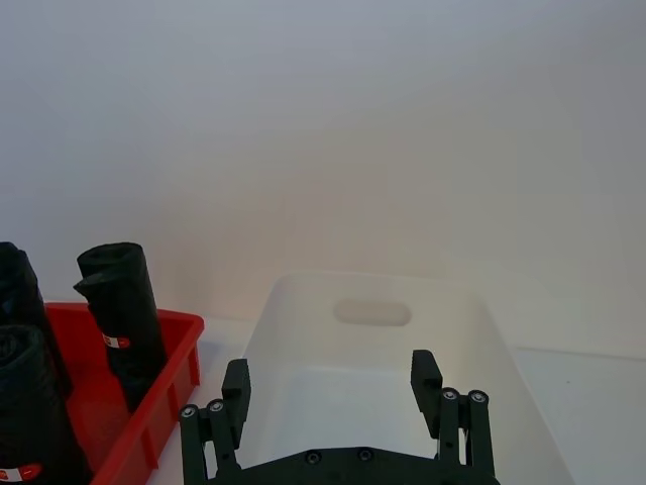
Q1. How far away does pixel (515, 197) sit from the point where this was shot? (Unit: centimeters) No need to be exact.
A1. The depth of pixel (515, 197) is 40 centimeters.

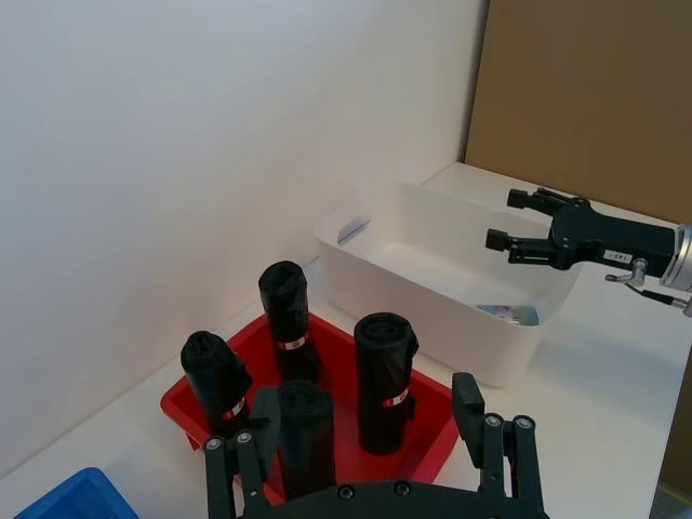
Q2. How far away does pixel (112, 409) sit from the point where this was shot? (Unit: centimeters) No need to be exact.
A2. The depth of pixel (112, 409) is 48 centimeters.

